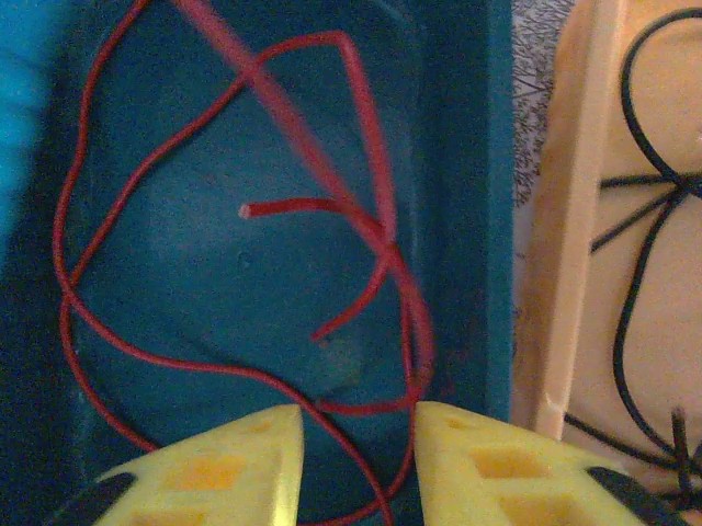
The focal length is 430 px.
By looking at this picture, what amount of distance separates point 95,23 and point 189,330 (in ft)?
0.402

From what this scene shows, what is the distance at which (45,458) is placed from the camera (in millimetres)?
154

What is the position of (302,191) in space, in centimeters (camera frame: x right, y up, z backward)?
(-2.0, 2.7, -16.1)

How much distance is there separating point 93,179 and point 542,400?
174mm

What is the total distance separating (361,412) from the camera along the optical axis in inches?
6.27

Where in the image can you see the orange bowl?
(570, 219)

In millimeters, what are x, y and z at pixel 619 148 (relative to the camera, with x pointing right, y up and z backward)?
(95, 41, -151)

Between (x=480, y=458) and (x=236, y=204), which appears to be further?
(x=236, y=204)

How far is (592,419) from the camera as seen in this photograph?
5.98 inches

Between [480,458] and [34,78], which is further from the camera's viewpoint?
[34,78]

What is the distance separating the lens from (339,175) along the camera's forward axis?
0.524 feet

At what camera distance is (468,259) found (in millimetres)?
112

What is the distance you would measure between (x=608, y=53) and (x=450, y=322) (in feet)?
0.261

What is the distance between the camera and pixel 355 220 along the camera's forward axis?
0.159 metres

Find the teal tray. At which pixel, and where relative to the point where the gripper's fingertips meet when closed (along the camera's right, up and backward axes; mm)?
(199, 164), offset (-61, 73, -71)

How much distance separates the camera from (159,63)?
164 mm

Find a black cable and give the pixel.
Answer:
(627, 318)

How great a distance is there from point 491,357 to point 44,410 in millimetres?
161

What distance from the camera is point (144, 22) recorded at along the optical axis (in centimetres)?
16.4
